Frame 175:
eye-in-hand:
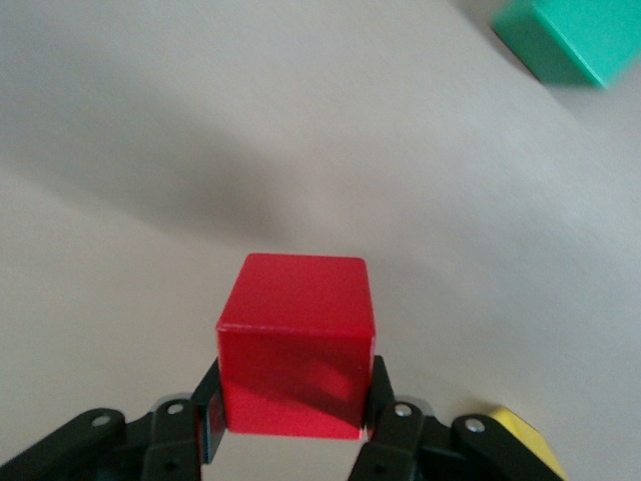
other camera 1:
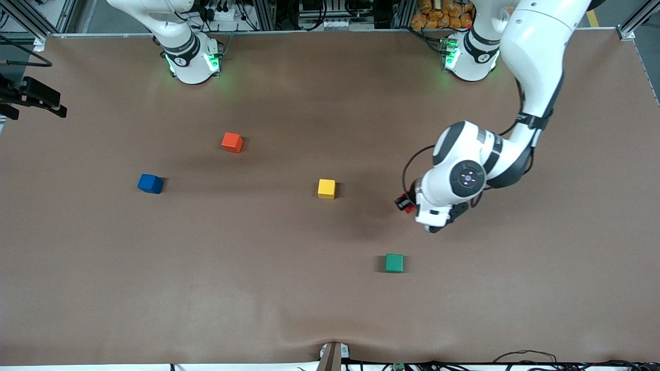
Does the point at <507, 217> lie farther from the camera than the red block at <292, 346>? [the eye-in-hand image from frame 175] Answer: Yes.
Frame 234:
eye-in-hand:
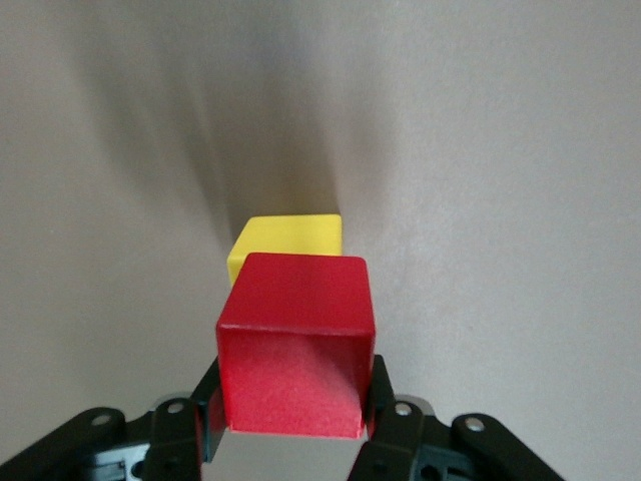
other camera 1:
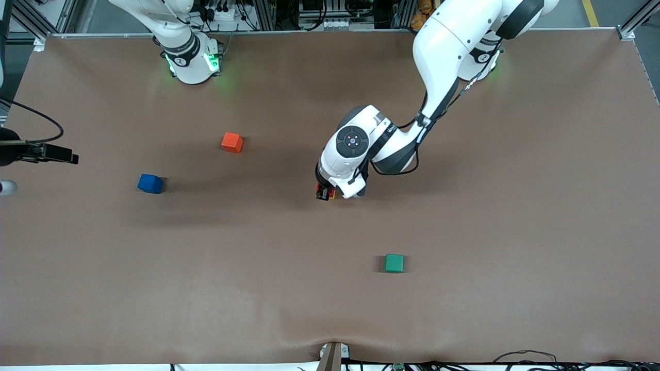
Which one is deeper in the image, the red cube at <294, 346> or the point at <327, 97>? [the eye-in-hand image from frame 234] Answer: The point at <327, 97>.
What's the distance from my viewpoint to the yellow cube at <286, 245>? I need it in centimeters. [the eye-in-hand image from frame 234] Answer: 17.7 cm.
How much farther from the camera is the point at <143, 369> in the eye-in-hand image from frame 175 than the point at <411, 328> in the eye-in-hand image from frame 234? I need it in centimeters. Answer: 7.4 cm.
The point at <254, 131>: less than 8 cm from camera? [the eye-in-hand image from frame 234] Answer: No.
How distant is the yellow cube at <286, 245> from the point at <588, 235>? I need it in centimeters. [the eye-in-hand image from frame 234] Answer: 15.9 cm.
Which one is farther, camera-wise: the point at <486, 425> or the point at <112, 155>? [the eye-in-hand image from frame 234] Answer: The point at <112, 155>.
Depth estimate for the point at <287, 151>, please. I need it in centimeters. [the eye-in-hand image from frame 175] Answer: 23.6 cm.
